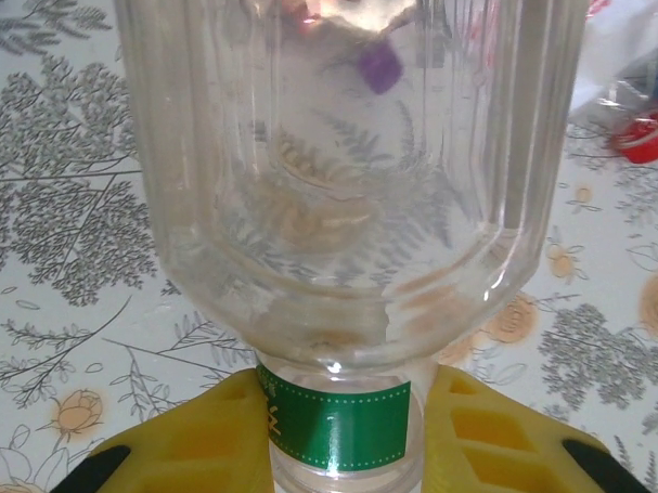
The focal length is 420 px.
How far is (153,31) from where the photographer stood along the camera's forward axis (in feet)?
0.610

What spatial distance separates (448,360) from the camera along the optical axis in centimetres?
22.1

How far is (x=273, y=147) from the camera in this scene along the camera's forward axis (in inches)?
7.89

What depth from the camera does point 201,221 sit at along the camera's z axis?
19.3 cm

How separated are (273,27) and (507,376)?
0.702ft

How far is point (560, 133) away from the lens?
0.750ft

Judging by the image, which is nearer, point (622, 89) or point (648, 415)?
point (622, 89)

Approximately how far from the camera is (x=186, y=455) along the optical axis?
0.230 feet

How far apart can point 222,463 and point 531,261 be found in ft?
0.698

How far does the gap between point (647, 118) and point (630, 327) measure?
119 mm

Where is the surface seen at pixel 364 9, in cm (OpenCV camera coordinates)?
(1.7, -11.5, 20.1)

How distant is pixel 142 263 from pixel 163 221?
21 millimetres

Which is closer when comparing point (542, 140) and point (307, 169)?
point (307, 169)

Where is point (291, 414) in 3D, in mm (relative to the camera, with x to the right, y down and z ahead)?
(-7, 30, 76)

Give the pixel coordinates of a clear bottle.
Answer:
[345, 198]

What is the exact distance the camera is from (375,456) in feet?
0.251

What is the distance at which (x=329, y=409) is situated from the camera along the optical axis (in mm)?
73

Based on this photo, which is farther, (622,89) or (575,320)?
(575,320)
